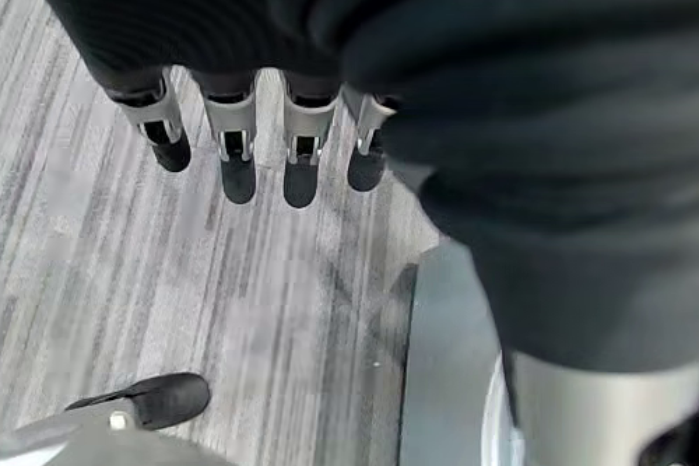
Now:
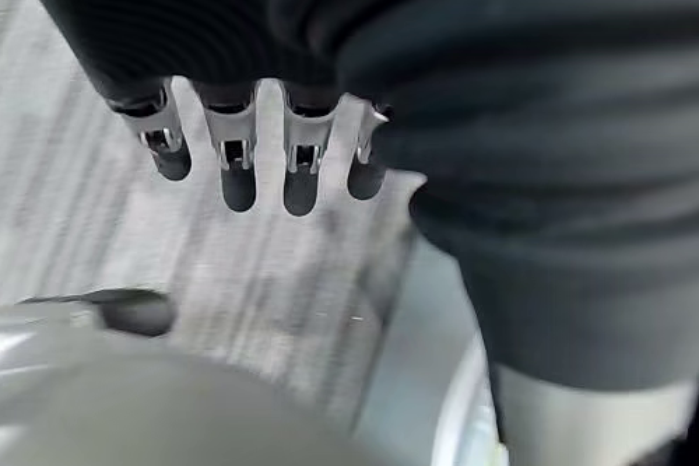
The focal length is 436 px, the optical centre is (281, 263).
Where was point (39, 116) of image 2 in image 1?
[63, 236]
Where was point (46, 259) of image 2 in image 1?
[85, 364]
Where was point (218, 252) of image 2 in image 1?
[240, 327]
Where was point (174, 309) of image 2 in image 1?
[209, 388]
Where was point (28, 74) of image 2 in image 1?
[48, 201]
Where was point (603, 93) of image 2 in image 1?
on the gripper
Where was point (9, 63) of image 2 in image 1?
[30, 195]
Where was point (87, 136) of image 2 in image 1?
[107, 245]
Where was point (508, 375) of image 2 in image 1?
on the gripper
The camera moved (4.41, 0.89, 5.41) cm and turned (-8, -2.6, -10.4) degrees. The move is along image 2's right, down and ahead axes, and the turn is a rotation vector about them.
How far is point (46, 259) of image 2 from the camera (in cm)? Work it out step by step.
Match in image 1: (85, 364)
Lens distortion: small
With the camera's turn undone = (85, 364) rotated by (8, 2.6, 10.4) degrees = (102, 267)
Disparity in x = 102 - 46 = 56 px
Pixels from centre = 102 - 281 = -179 px
Depth = (focal length · move right - pixels from centre · move ahead) / disparity = (436 · 4.41 - (-179) · 5.41) / 56 = (1922.76 - (-968.39)) / 56 = 2891.15 / 56 = 51.6 cm
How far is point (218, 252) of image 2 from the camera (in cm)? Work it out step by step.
Match in image 1: (240, 327)
Lens distortion: small
With the camera's turn undone = (240, 327) rotated by (8, 2.6, 10.4) degrees = (255, 259)
Disparity in x = 255 - 218 = 37 px
Pixels from centre = 255 - 281 = -26 px
Depth = (focal length · move right - pixels from centre · move ahead) / disparity = (436 · 4.41 - (-26) · 5.41) / 37 = (1922.76 - (-140.66)) / 37 = 2063.42 / 37 = 55.8 cm
